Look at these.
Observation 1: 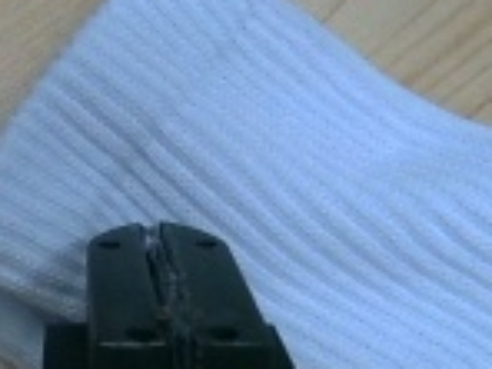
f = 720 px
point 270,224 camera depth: 0.11 m.
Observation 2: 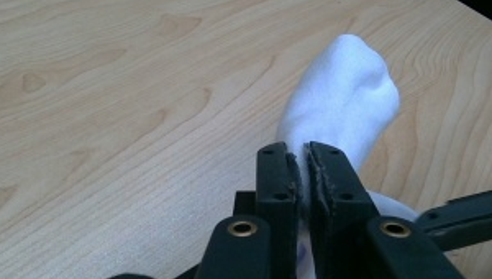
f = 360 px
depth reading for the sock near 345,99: 0.13 m.
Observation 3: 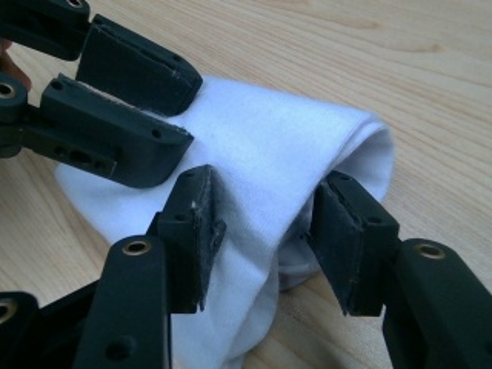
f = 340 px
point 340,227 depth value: 0.07 m.
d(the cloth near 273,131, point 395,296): 0.06 m.
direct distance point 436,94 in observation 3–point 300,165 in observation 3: 0.10 m.
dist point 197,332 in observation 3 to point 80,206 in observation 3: 0.06 m.
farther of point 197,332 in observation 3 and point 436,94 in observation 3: Point 436,94 in observation 3.
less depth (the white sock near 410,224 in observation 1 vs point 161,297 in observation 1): Point 161,297 in observation 1.
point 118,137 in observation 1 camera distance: 0.11 m.
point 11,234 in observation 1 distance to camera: 0.10 m.
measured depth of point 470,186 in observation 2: 0.22 m.
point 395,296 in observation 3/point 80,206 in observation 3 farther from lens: Point 80,206 in observation 3.
